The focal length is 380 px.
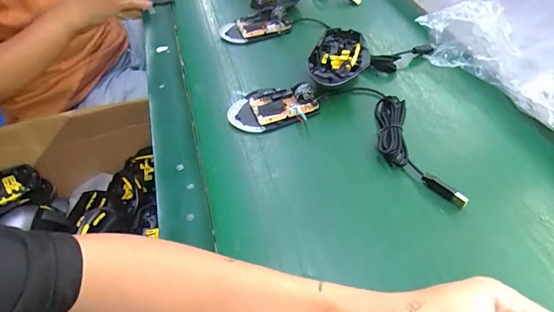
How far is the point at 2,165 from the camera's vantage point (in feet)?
2.255

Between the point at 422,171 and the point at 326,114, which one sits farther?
the point at 326,114

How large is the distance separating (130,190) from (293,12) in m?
0.448

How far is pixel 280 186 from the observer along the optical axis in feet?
1.313

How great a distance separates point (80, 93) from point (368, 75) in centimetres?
56.8

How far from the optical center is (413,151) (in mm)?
405

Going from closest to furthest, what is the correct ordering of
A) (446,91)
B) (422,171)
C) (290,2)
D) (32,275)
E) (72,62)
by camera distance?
(32,275), (422,171), (446,91), (290,2), (72,62)

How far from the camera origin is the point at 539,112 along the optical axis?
1.387ft

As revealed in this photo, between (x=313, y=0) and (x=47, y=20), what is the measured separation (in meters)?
0.435

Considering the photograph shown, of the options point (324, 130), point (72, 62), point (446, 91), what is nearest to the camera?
point (324, 130)

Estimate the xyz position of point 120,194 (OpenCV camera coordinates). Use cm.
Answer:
(-31.4, 7.8, 76.2)

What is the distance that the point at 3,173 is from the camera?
0.695 m

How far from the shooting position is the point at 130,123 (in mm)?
746

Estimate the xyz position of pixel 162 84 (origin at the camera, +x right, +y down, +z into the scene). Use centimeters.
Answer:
(-15.9, -9.9, 52.5)

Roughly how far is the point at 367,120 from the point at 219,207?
8.21 inches

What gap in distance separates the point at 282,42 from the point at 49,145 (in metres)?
0.471

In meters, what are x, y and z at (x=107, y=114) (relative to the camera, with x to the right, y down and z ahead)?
(-0.318, -0.078, 0.712)

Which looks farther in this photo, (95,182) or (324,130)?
(95,182)

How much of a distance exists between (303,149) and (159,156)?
0.162 metres

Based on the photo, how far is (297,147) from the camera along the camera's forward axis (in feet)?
1.428

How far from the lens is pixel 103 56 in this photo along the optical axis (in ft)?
2.598

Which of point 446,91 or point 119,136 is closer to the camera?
point 446,91

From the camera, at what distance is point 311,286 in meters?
0.258
